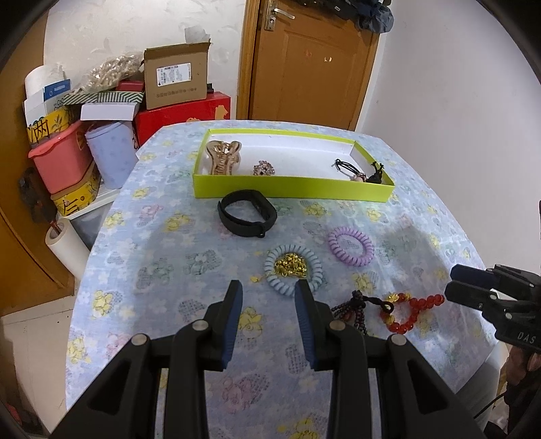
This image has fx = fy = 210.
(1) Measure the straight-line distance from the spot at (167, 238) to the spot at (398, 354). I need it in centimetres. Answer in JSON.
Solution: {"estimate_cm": 21.0}
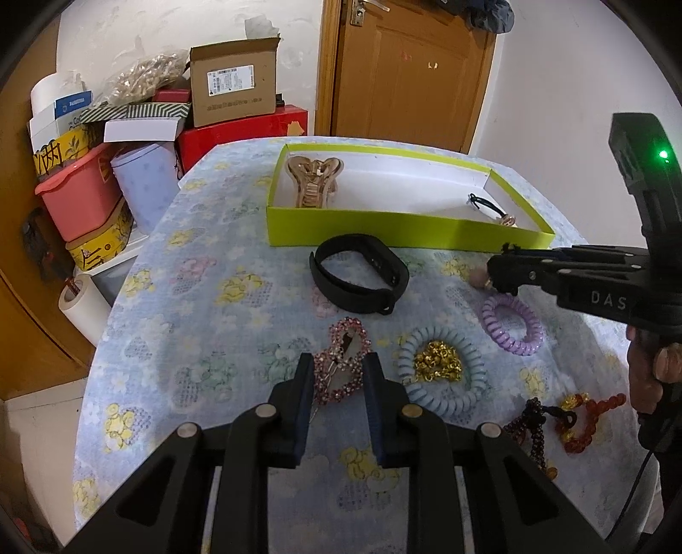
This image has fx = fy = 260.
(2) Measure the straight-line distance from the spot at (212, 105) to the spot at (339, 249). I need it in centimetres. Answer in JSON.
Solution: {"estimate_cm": 68.1}
